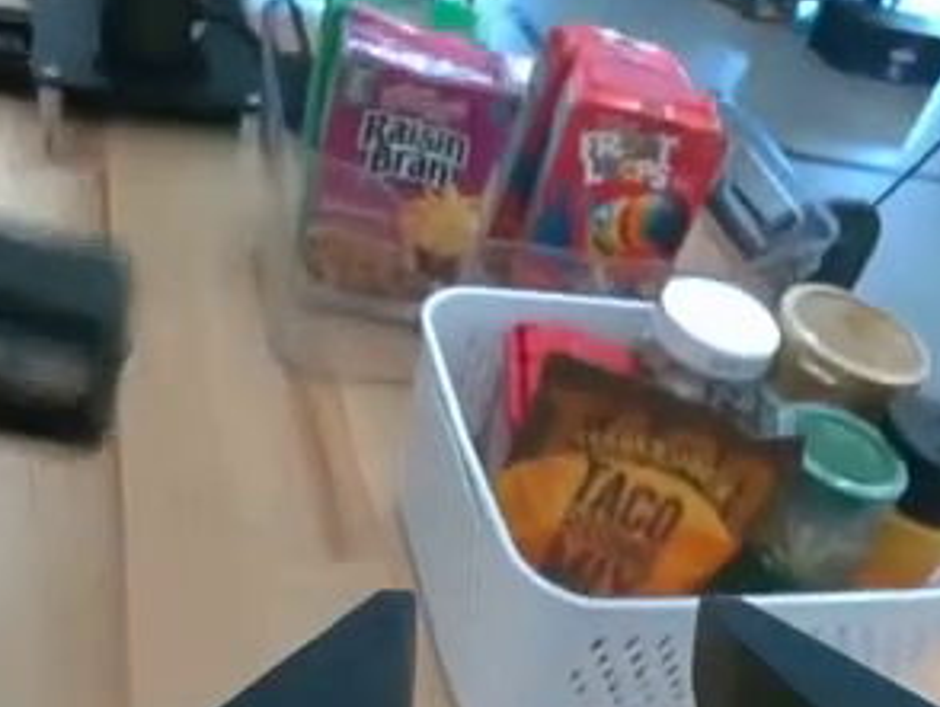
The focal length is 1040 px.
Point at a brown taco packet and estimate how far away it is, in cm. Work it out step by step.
Location: (637, 481)
Opposite edges: (511, 449), (747, 540)
Size in the image = √((747 − 511)² + (540 − 449)²) = 253 px
True size ≈ 7.7 cm
Depth = focal length × true size ÷ size in the image = 1040 × 7.7 ÷ 253 = 31.7 cm
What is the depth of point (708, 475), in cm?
30.7
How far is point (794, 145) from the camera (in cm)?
339.6
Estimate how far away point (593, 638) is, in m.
0.29
